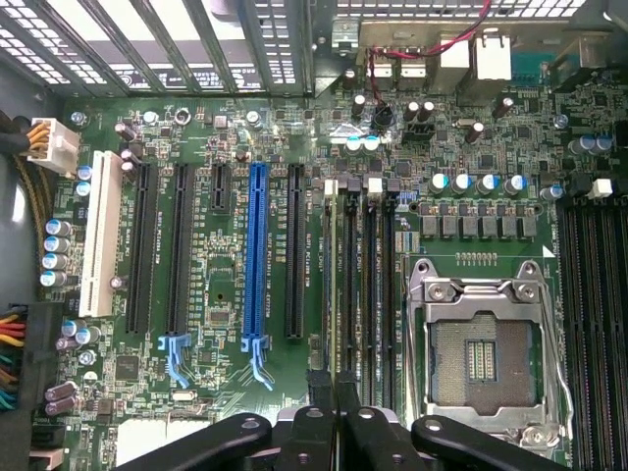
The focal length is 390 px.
[request] what is distance of the spot at pixel x=461, y=233 to the camera
Roughly is fine. Answer in a sentence.
[reply] The distance from the camera to the spot at pixel x=461, y=233 is 20 cm.
[request] Tell me how far into the scene the empty processor socket @ x=486, y=358 sits, measured from the camera. Roughly is fine. Answer in a sentence.
[reply] The z-distance from the camera to the empty processor socket @ x=486, y=358 is 19 cm.
[request] Depth check: which is nearer the camera, the spot at pixel x=240, y=444 or the spot at pixel x=114, y=172? Answer in a sentence.
[reply] The nearer to the camera, of the spot at pixel x=240, y=444 and the spot at pixel x=114, y=172, is the spot at pixel x=240, y=444.
[request] So how far is the spot at pixel x=461, y=233 from the empty processor socket @ x=486, y=358? Roughly is fine. Answer in a sentence.
[reply] The real-world distance between the spot at pixel x=461, y=233 and the empty processor socket @ x=486, y=358 is approximately 7 cm.
[request] Quick one: depth of the spot at pixel x=230, y=183? Roughly is fine. Tell me briefly.
[reply] The spot at pixel x=230, y=183 sits 21 cm from the camera.
[request] From this vantage point, how far off is the spot at pixel x=534, y=160? Roughly is fine. Answer in a sentence.
[reply] The image puts the spot at pixel x=534, y=160 at a depth of 21 cm.
